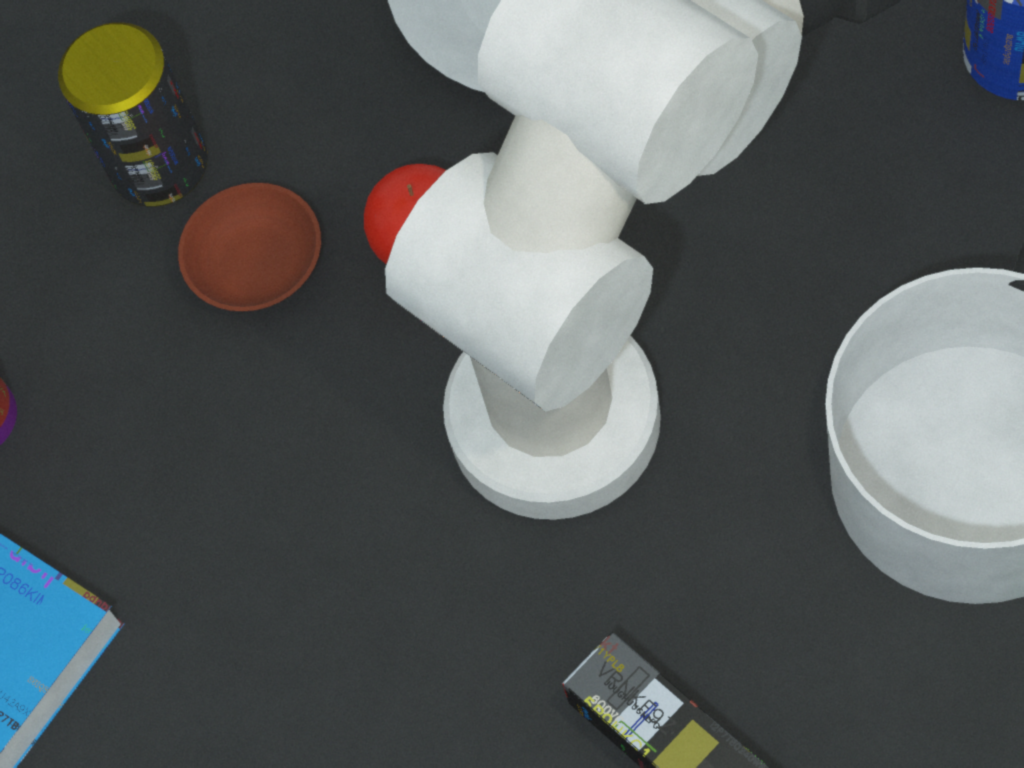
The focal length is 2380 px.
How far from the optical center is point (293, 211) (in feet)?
4.963

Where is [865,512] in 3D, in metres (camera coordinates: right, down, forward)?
(0.196, 0.071, 1.318)

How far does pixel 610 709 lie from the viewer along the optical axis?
1323 millimetres

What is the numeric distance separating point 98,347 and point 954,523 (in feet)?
1.781

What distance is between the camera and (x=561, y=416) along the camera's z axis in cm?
135.0

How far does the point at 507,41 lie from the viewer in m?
1.192

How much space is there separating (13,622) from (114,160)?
29.8 centimetres

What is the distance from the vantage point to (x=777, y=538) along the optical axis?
1395mm

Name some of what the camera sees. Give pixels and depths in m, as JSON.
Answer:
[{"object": "bowl", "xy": [249, 247], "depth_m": 1.517}]

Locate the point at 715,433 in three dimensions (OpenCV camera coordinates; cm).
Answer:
(12.2, 3.0, 142.8)

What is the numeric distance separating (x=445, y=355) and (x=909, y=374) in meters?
0.284

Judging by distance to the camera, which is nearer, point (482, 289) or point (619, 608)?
point (482, 289)

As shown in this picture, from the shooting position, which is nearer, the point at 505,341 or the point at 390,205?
the point at 505,341

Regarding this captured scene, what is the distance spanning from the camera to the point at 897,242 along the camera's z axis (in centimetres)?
146.8

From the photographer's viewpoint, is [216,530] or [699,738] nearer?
[699,738]

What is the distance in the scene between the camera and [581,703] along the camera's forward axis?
133.5cm

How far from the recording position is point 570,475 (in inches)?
54.73

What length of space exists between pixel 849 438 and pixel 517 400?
216 mm
